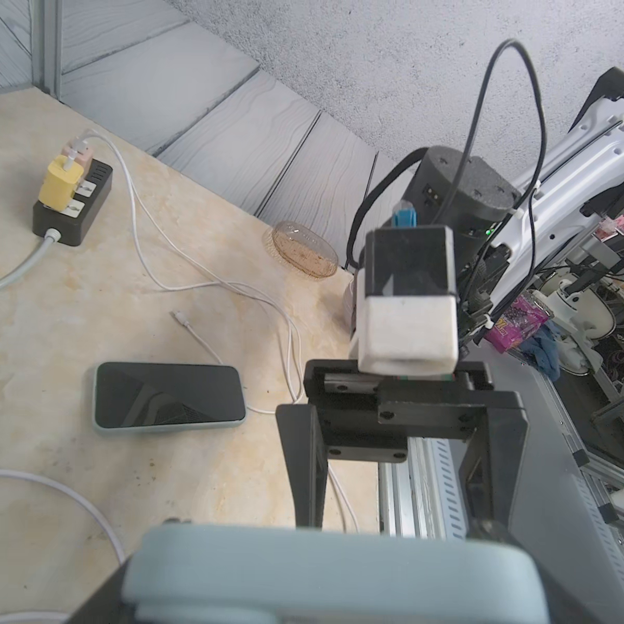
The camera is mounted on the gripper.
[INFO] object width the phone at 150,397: 0.069 metres
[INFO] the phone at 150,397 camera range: 0.345 metres
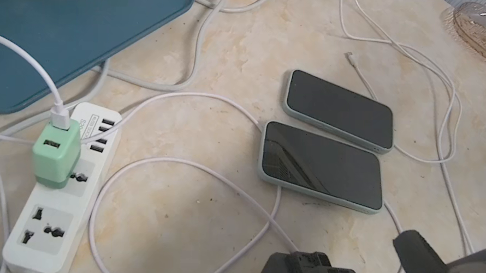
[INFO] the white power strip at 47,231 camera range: 0.297 metres
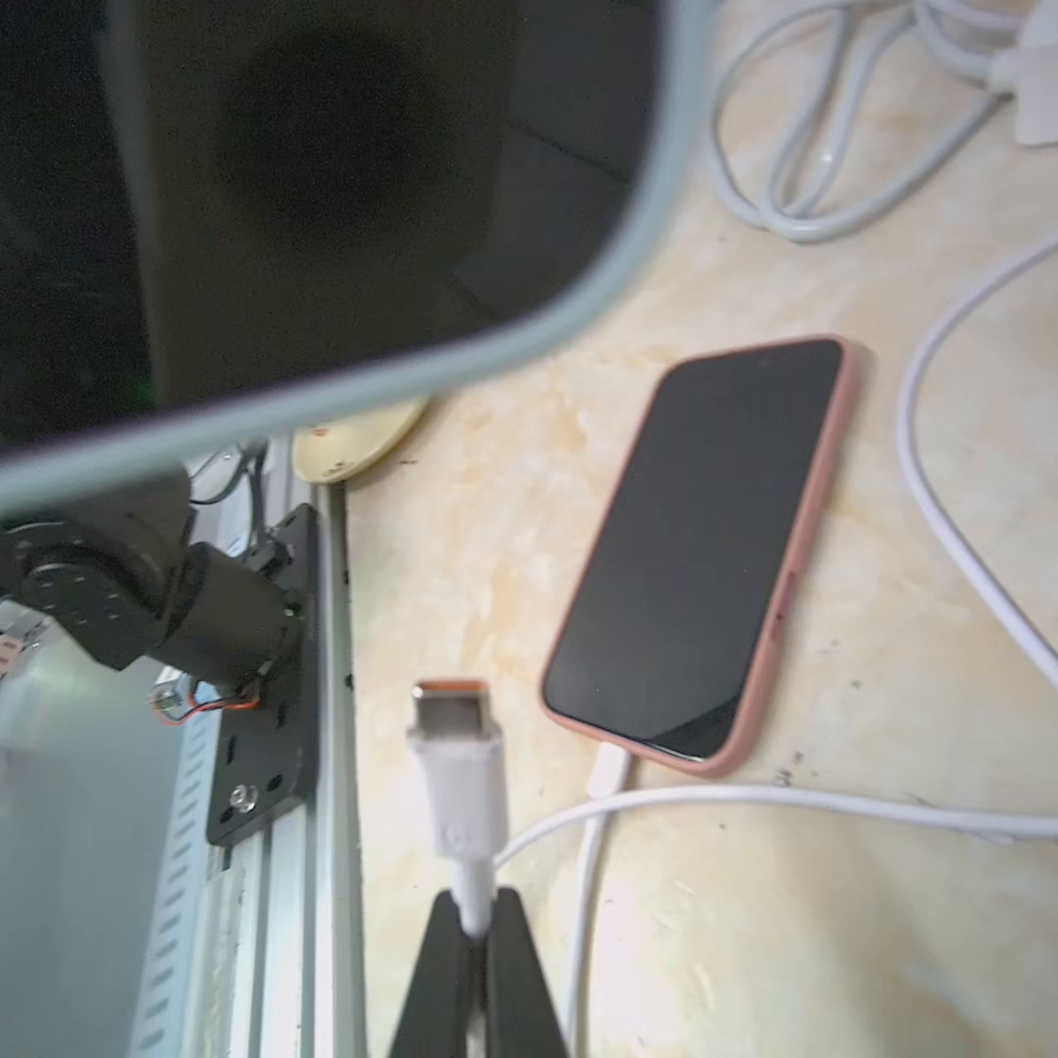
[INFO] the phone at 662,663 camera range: 0.185 metres
